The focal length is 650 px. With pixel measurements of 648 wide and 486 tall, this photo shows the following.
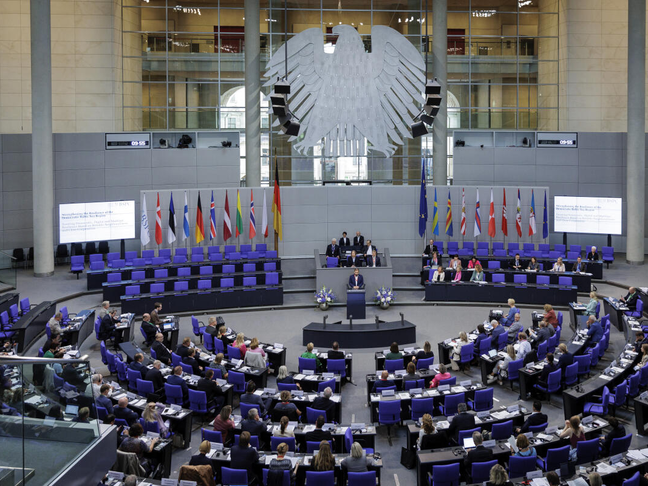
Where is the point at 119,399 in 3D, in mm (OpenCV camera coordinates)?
(-3245, 2488, 10361)

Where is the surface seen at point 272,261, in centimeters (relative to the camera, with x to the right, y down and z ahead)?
(-180, 65, 2287)

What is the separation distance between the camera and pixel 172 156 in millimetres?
26483

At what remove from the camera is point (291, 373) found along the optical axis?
1324 centimetres

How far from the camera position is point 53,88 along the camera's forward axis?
2693cm

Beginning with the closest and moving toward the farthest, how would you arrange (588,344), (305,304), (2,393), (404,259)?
(2,393) < (588,344) < (305,304) < (404,259)

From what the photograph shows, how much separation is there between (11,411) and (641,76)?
2595cm

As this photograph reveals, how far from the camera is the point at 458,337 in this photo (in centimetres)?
1692

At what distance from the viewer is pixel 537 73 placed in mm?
29113

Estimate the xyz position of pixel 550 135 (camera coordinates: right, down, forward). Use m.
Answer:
(9.70, -4.62, 27.63)

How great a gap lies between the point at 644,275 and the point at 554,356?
37.7ft

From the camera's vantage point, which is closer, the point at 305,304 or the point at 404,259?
the point at 305,304

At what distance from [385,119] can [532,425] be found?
1722 centimetres

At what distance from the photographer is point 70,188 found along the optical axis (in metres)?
25.9

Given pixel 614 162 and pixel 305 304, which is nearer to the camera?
pixel 305 304

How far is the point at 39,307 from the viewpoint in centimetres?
1721

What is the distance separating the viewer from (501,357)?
552 inches

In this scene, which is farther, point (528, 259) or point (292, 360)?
point (528, 259)

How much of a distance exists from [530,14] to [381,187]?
1089cm

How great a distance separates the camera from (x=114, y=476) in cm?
855

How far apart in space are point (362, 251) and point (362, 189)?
338 centimetres

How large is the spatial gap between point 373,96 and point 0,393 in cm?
2180

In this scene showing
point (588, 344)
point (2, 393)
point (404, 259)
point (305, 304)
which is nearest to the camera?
point (2, 393)
